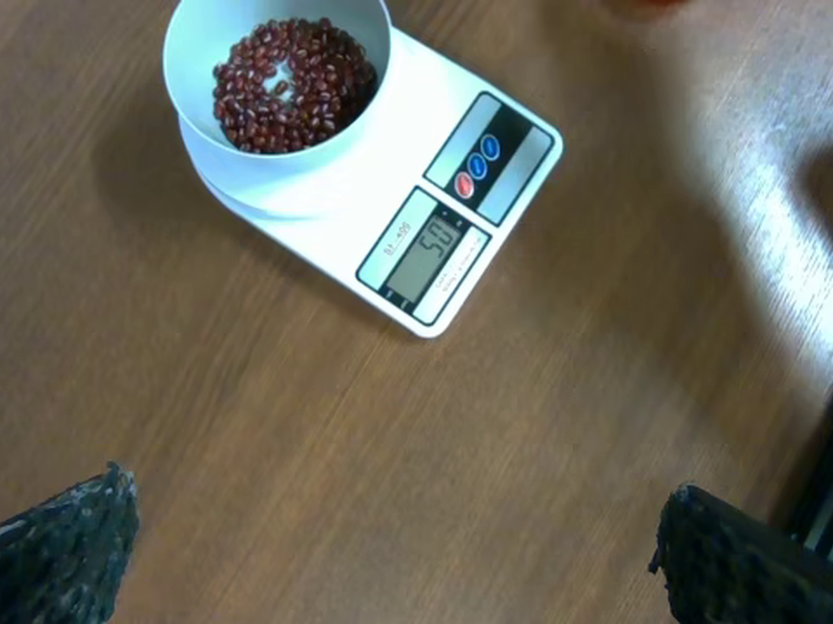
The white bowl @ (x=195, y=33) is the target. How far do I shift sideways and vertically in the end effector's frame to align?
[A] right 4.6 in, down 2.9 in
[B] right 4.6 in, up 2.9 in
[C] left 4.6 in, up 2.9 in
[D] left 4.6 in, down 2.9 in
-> C
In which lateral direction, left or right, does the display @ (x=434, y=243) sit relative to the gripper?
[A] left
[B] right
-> B
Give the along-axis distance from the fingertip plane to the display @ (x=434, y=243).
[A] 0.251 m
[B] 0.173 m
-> A
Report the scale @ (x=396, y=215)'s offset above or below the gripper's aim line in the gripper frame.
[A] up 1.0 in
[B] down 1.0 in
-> B
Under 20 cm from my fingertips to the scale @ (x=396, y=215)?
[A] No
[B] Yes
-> A
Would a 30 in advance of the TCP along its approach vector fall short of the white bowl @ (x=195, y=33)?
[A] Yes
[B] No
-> B
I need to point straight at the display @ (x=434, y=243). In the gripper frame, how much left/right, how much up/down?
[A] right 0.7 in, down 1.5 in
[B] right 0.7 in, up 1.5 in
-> A
